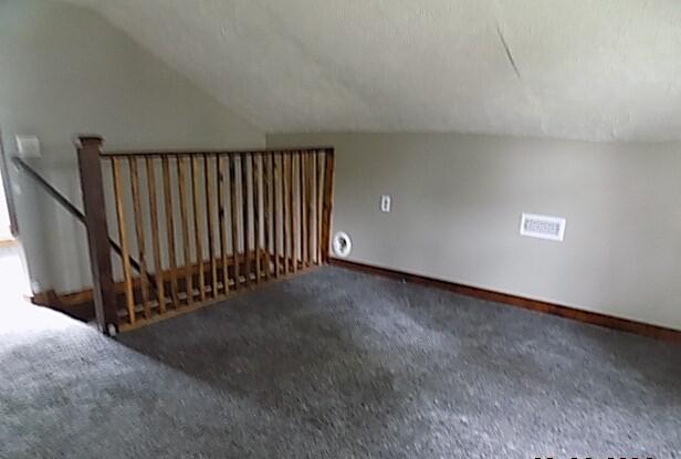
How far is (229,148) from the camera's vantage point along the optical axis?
3.90 meters

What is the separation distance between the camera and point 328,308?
2.97 meters

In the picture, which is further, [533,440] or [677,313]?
[677,313]

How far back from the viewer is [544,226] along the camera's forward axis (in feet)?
9.53

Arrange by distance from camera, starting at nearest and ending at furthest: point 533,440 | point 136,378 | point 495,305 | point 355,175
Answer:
point 533,440
point 136,378
point 495,305
point 355,175

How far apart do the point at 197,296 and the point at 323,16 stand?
1.90m

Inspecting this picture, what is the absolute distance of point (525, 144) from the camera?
113 inches

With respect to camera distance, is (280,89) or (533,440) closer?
(533,440)

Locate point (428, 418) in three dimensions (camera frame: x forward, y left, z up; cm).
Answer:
(186, -36, -77)

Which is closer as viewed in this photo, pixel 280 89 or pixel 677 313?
pixel 677 313

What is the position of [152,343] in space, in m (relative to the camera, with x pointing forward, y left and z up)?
(2.42, 0.99, -0.60)

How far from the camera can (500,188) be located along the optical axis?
9.92 feet

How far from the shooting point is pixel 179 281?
3.67m

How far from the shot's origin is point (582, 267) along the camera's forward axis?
2.82 m

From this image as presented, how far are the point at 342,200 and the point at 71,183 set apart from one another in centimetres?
194

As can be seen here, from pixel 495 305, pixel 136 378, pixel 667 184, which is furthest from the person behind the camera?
pixel 495 305

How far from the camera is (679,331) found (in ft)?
8.54

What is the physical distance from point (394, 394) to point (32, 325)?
80.8 inches

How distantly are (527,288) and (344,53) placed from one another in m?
1.89

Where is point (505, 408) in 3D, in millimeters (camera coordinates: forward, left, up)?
(1937, -697, -755)

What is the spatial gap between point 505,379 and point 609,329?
1.04 m

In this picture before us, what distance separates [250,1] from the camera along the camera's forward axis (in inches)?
90.1

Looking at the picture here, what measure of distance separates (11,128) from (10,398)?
1.63 m
